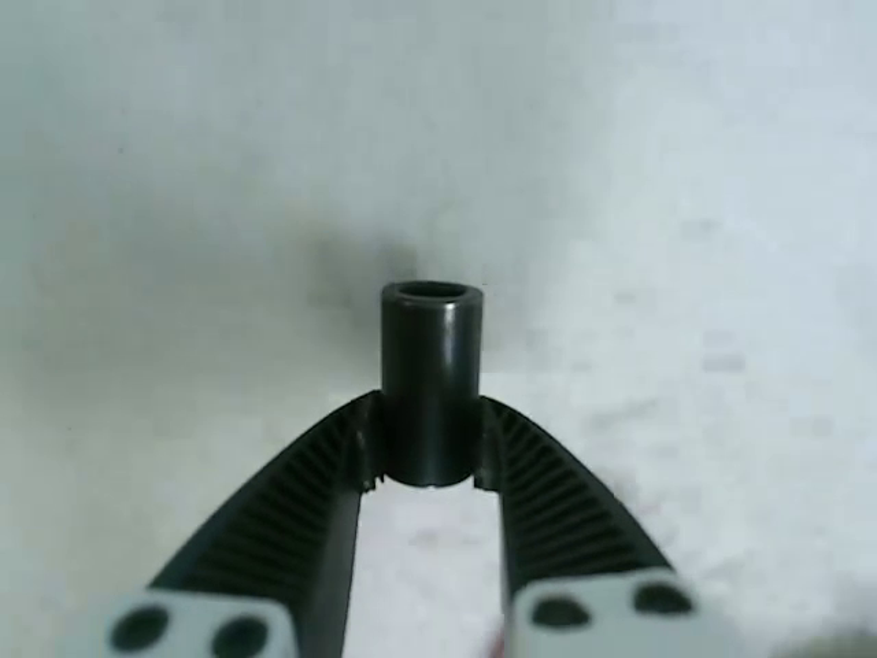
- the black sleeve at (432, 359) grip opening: 0.7 inches
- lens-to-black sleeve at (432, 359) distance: 4.3 inches
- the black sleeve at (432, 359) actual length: 1.5 inches
